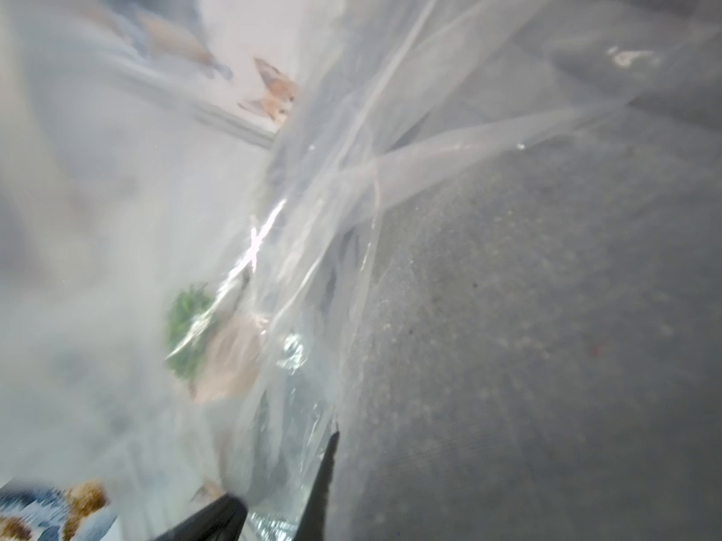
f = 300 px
[request] How far off is the spot at [192, 109] from whoever took this picture (metres)? No need to be exact.
[reply] about 0.66 meters
[request] How far off is the spot at [114, 34] from whoever took this picture (metres)? No need to be exact.
[reply] about 0.51 meters
[request] How far off is the spot at [237, 18] from whoever took this picture (metres)? No need to be exact.
[reply] about 0.49 meters
[request] How far off is the spot at [34, 107] from whoever took this picture (metres)? No need to be exact.
[reply] about 0.51 meters
[request] How far off is the spot at [97, 233] from whoever took this picture (metres)? No need to be exact.
[reply] about 0.55 meters
[request] How far off is the spot at [33, 35] from whoever took this picture (metres)? No need to be exact.
[reply] about 0.51 meters
[request] How far do you reckon the spot at [97, 233] is from the spot at [237, 18] (metres)? No need to be exact.
[reply] about 0.43 meters
[request] How far is the spot at [208, 29] from where the picture was taken (metres)? No need to be exact.
[reply] about 0.50 meters
